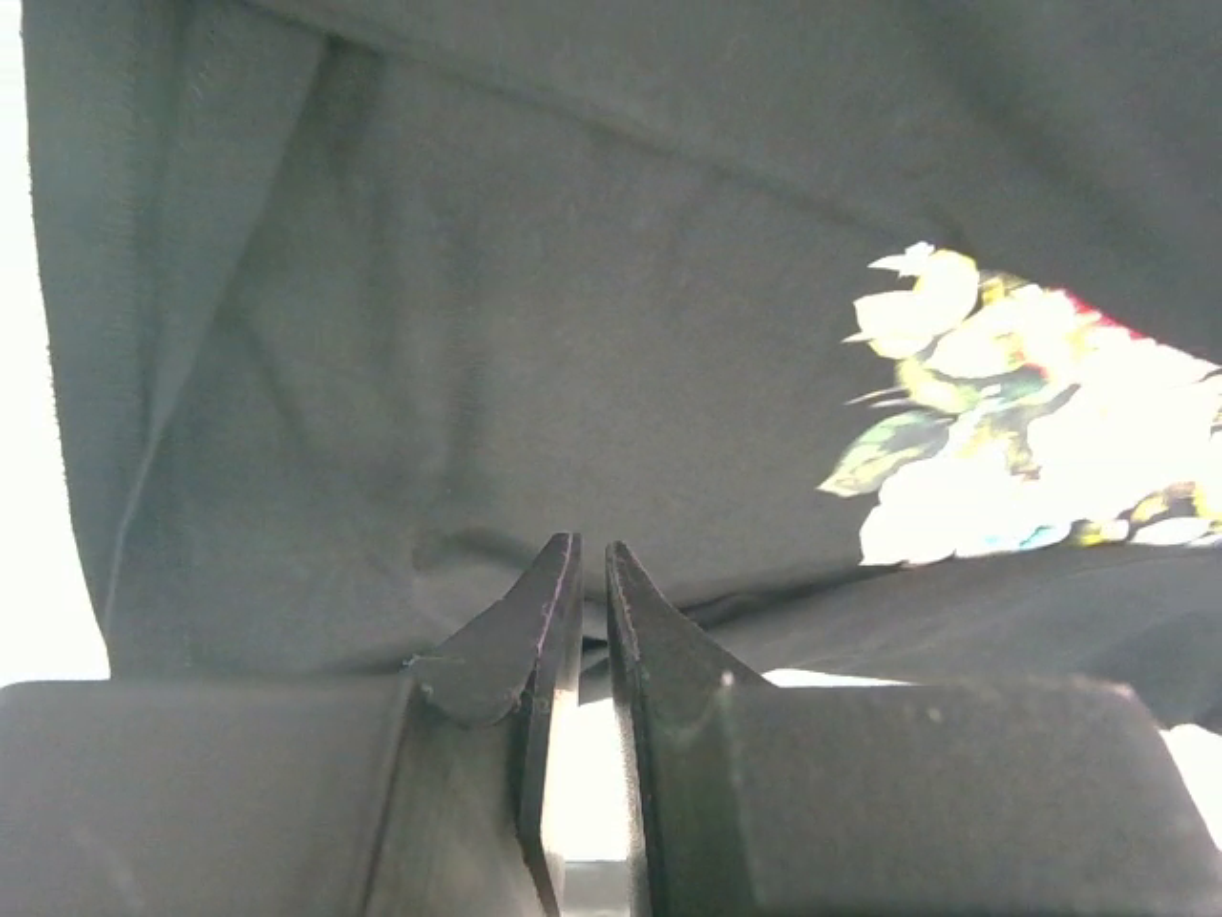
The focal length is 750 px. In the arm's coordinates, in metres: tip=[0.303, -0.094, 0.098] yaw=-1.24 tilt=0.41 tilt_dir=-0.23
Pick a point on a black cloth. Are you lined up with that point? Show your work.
Black cloth: at (426, 285)
Where the gripper would land: (529, 387)
Gap right in the image: about -0.026 m
Gap up in the image: about 0.032 m
Image right, in the arm's axes = (cos(yaw), sin(yaw)) = (cos(-1.24), sin(-1.24)) = (0.325, -0.946)
Image up, in the arm's axes = (-sin(yaw), cos(yaw)) = (0.946, 0.325)
Move = gap right * image right + gap up * image up = -0.026 * (0.325, -0.946) + 0.032 * (0.946, 0.325) = (0.022, 0.035) m
New position = tip + move = (0.303, -0.094) + (0.022, 0.035) = (0.325, -0.059) m
Distance to move = sqrt(0.022^2 + 0.035^2) = 0.041 m
Lined up (within 0.02 m)? 0.041 >= 0.02, so no
